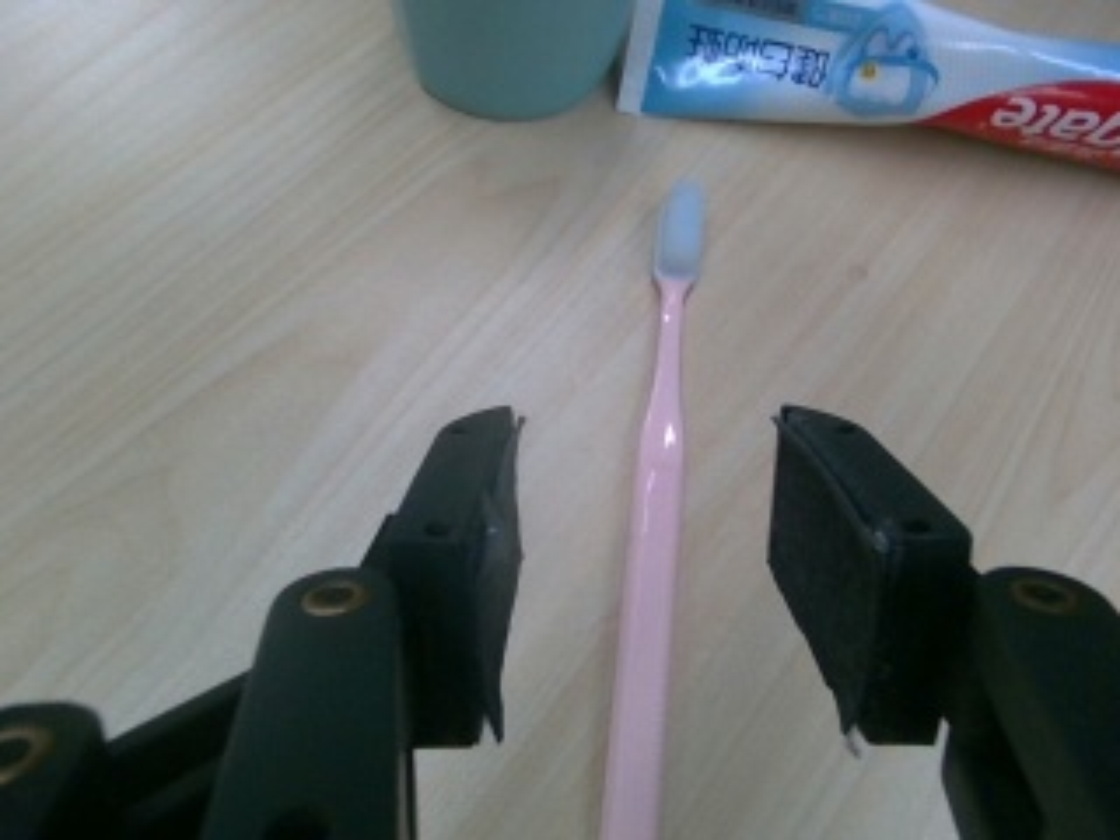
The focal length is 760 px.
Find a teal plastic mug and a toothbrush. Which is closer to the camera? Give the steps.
Teal plastic mug: at (516, 57), depth ≈ 20.7 cm
Toothbrush: at (638, 715), depth ≈ 17.4 cm
Depths: 17.4 < 20.7
Closer to the camera: toothbrush
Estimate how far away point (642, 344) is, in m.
0.210
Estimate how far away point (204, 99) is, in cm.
22.4
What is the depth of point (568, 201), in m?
0.224
